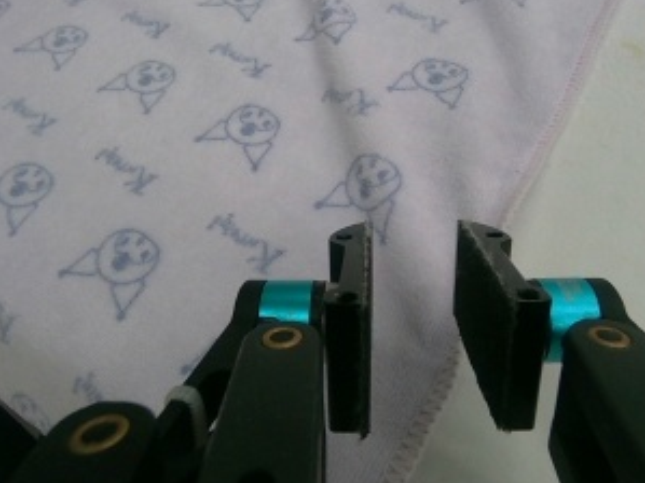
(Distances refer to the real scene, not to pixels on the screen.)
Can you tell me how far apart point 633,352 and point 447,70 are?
13.7 centimetres

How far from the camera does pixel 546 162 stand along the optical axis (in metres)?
0.145

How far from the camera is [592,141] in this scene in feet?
0.483

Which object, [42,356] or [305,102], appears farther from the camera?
[305,102]

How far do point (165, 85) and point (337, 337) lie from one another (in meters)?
0.151

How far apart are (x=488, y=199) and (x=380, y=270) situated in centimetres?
4.1

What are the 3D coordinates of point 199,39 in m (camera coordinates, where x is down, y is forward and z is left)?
(-0.084, 0.201, 0.051)

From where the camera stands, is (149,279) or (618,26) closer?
(149,279)

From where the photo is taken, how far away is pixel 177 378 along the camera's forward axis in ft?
0.412

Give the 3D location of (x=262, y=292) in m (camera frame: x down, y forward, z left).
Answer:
(0.009, 0.085, 0.011)

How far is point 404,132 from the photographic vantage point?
0.524 feet

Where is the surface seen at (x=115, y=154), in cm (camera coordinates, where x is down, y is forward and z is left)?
(-3.1, 17.3, 7.3)

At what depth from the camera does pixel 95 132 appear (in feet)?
0.592

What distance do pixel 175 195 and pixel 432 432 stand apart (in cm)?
11.1

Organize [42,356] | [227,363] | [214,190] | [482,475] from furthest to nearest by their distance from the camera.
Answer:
1. [214,190]
2. [42,356]
3. [482,475]
4. [227,363]

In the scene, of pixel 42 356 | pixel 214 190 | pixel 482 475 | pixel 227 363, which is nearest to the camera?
pixel 227 363

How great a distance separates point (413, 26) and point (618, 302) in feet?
0.494

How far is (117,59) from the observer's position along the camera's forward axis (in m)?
0.202

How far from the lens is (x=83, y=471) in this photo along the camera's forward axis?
0.051 m

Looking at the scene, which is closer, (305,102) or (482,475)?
(482,475)

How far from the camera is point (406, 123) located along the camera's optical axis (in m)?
0.162

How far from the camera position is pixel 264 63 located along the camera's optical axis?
0.187 metres

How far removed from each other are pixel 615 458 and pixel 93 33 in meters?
0.240
